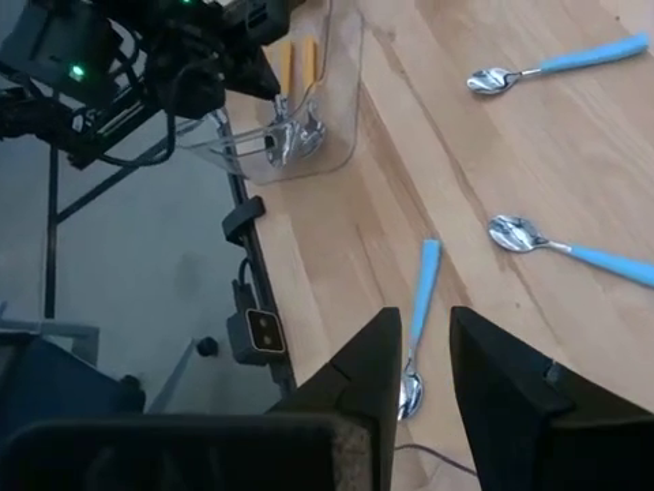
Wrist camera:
Based on the photo, which is farther from the gripper's fingertips: the silver-bowled spoon at (512, 232) or the light-blue plastic handle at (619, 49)?
The light-blue plastic handle
Compared with the blue-handled spoon at (492, 81), is the light-blue plastic handle on the right or the left in the picture?
Right
Determine whether a 80 cm forward translation of the gripper moves the fingertips beyond the point level with the blue-handled spoon at (492, 81). Return a boolean.
True
